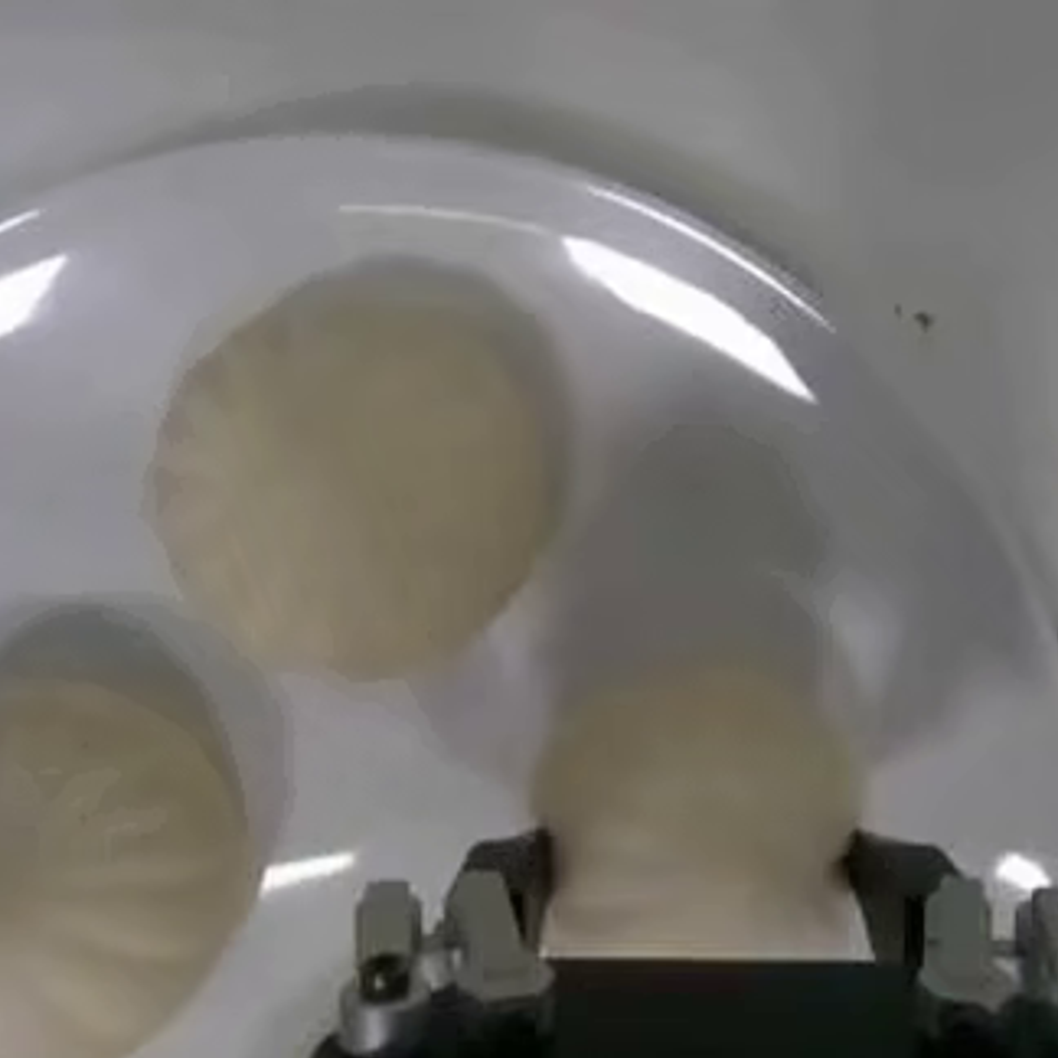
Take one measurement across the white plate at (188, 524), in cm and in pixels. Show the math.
Real span ≈ 17.2 cm
Opposite edges: (65, 186), (344, 950)
Apparent span = √((344 − 65)² + (950 − 186)²) = 813 px
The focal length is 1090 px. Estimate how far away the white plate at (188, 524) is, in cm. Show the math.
Distance = focal length × real span / apparent span = 1090 × 17.2 / 813 = 23.1 cm
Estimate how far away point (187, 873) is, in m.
0.212
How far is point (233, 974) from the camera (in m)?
0.240
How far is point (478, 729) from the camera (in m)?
0.248
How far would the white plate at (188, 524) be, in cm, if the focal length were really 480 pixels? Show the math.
Distance = focal length × real span / apparent span = 480 × 17.2 / 813 = 10.2 cm
